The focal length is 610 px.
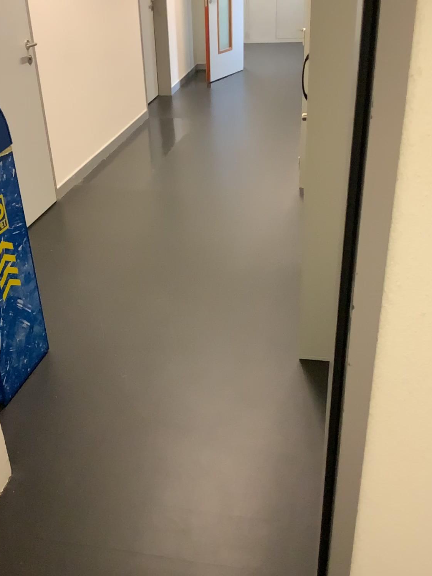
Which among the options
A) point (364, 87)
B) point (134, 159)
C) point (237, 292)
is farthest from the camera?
point (134, 159)

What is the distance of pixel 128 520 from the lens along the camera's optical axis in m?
1.78

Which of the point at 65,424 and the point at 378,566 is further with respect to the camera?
the point at 65,424

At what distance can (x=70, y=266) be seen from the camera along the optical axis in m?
3.25

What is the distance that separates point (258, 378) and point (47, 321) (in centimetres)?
104

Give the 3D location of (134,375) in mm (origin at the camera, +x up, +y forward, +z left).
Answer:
(-345, 2406, 322)

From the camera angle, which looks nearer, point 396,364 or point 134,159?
point 396,364

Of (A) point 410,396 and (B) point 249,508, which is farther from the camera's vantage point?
(B) point 249,508

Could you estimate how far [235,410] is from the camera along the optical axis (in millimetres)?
2208

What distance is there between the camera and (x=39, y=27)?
382 centimetres

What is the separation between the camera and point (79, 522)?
5.81 ft

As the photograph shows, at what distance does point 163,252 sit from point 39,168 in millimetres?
1058

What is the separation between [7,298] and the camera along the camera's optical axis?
222 centimetres

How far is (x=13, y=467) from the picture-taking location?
197cm

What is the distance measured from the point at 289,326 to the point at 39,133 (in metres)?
2.09

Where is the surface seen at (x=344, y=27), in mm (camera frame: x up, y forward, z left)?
(722, 1681, -356)

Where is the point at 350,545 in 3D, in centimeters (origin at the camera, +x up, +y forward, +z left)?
(-43, 103, -22)

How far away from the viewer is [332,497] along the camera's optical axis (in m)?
0.99

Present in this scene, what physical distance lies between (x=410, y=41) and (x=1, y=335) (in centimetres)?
189

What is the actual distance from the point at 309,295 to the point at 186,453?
2.63 feet

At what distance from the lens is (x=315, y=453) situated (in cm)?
201

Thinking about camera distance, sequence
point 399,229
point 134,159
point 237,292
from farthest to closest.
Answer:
point 134,159 → point 237,292 → point 399,229

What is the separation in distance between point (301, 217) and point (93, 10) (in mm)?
2932
